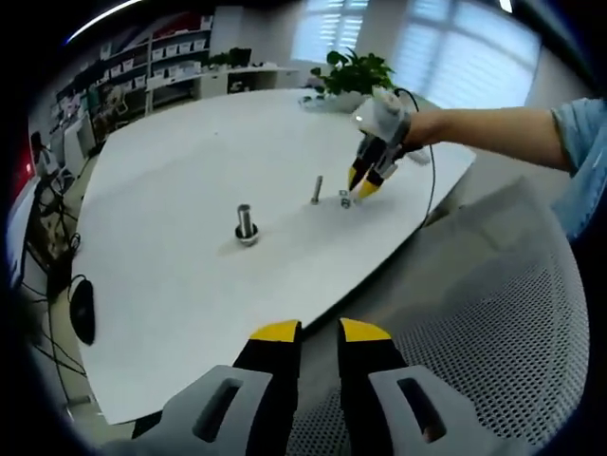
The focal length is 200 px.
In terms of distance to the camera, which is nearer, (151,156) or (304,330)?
(304,330)

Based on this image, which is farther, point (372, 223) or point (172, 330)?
point (372, 223)

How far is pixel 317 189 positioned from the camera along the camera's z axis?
370 millimetres

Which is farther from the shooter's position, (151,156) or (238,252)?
(151,156)

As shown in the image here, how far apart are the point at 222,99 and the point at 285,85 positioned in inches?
104.36

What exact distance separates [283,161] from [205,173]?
19.3cm

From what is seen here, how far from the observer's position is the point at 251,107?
754mm

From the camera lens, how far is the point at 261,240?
314 mm

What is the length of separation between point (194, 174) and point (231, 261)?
0.26m

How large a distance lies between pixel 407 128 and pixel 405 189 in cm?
25.0

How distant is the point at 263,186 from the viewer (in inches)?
15.75

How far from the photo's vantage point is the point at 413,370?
0.06 metres

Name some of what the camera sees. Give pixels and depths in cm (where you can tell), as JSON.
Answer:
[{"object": "stud", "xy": [316, 190], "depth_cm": 37.2}, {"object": "washers", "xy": [346, 198], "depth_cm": 42.4}, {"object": "cable", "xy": [433, 179]}, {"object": "potted plant", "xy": [356, 74], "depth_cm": 71.4}]

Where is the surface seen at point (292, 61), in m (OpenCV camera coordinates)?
(-0.452, -3.269, 2.815)

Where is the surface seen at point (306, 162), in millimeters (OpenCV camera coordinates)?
(-23, -174, 490)

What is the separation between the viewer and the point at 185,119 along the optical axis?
0.62 metres

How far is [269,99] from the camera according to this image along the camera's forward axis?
35.24 inches

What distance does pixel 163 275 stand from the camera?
0.780 feet
